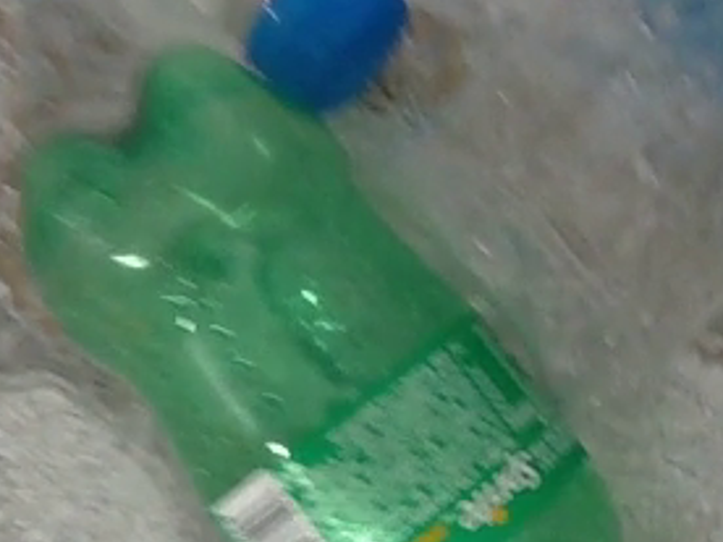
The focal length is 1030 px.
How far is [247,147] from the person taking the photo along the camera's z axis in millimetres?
171

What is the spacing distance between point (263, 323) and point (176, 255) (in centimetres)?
1.9

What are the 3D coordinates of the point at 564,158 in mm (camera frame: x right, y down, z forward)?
(37, -21, 192)

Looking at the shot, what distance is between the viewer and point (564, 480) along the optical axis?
0.535ft

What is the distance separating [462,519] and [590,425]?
0.066 meters

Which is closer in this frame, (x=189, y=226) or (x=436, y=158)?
(x=189, y=226)

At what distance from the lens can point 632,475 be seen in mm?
208

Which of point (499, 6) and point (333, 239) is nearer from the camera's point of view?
point (333, 239)

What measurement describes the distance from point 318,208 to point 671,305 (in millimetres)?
72

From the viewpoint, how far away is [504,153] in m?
0.205

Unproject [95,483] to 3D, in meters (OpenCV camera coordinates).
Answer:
(-0.058, 0.047, 0.219)

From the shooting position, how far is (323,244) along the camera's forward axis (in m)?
0.169

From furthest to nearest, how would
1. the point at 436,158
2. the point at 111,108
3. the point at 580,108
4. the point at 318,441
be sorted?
the point at 111,108, the point at 436,158, the point at 580,108, the point at 318,441

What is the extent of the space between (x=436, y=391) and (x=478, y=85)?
0.309 feet

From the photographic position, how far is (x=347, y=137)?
0.758ft

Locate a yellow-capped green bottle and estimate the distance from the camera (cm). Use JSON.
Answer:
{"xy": [373, 443], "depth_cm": 15.5}

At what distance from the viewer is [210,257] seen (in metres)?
0.167

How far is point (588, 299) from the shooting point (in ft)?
0.656
